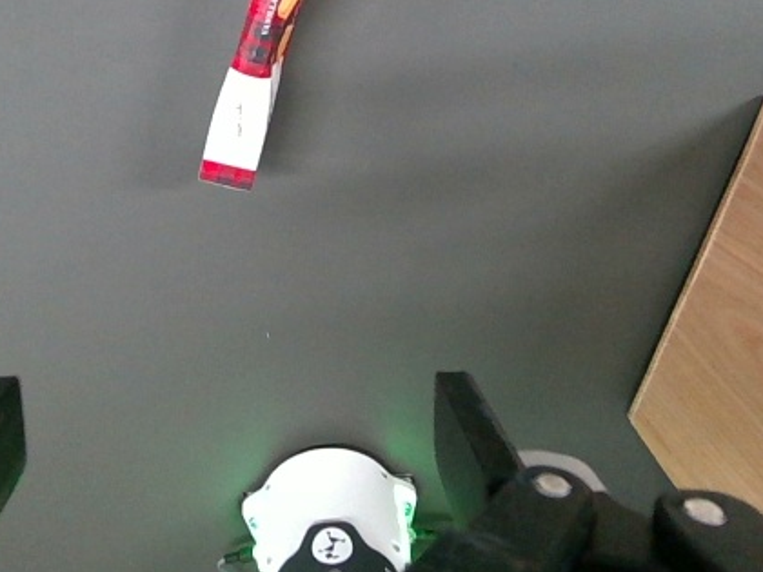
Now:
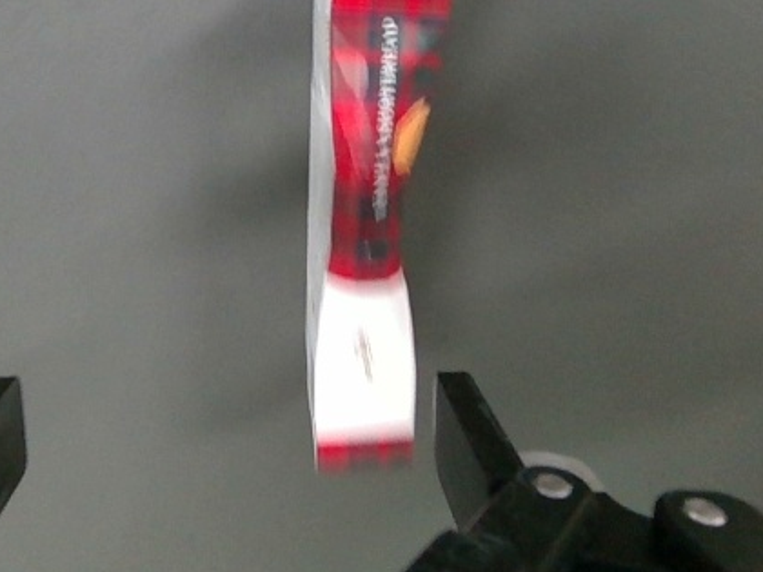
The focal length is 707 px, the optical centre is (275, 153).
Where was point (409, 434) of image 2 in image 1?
[253, 171]
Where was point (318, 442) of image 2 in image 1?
[203, 163]
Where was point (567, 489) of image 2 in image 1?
on the gripper
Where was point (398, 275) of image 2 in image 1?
[267, 74]
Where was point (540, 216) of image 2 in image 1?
[370, 99]
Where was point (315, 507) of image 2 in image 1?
[191, 251]
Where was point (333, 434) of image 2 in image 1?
[211, 160]
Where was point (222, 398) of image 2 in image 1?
[154, 160]
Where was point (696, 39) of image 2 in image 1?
[482, 17]
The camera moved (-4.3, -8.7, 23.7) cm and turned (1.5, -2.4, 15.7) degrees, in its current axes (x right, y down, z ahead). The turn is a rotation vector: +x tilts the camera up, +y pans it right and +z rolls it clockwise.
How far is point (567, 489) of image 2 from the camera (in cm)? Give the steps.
Match in image 1: it moves with the camera, so can't triangulate
Depth ≈ 10.1 cm
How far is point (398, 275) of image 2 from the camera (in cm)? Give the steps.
Match in image 1: (267, 74)
Lens distortion: small
Corrected for the turn = (267, 74) rotated by (-1.5, 2.4, -15.7) degrees = (278, 94)
Shift in y = 94 − 275 = -181 px
Pixels from centre = 94 − 153 = -59 px
Depth = (focal length × move down − pixels from centre × move ahead) / shift = (707 × (-8.7) − (-59) × 23.7) / (-181) = (-6150.9 − (-1398.3)) / (-181) = -4752.6 / (-181) = 26.3 cm
